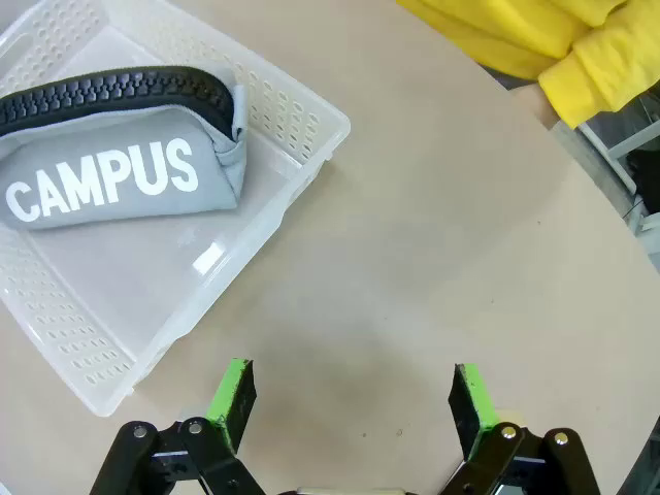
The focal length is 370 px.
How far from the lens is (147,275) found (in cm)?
24.8

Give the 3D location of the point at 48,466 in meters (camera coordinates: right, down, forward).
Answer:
(-0.235, 0.177, 0.208)

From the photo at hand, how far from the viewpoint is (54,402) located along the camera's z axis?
220mm

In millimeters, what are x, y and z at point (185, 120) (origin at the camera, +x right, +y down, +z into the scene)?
(-82, -75, 189)

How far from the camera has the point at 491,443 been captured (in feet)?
0.281

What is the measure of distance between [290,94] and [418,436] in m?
0.254

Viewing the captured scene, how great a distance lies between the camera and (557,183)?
307mm

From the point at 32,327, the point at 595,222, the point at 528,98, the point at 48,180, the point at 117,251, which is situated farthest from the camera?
the point at 528,98

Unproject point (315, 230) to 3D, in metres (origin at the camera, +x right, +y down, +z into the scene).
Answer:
(-0.012, -0.018, 0.270)

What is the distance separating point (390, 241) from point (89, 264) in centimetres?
23.1

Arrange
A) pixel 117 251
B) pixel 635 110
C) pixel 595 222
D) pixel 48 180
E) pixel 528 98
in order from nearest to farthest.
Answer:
pixel 48 180, pixel 117 251, pixel 595 222, pixel 528 98, pixel 635 110

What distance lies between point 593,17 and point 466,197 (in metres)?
0.242

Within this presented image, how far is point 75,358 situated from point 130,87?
0.509 feet

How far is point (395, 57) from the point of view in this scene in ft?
1.006

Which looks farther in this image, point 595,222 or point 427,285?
point 595,222

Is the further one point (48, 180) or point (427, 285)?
point (427, 285)

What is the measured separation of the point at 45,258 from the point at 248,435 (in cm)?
21.0

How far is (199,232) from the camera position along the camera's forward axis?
0.258 metres

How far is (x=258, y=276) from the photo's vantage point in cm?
25.9

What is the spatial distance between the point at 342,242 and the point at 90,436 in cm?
25.0

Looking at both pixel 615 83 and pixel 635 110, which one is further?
pixel 635 110

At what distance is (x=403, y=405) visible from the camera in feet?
0.838

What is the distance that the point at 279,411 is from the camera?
244 mm
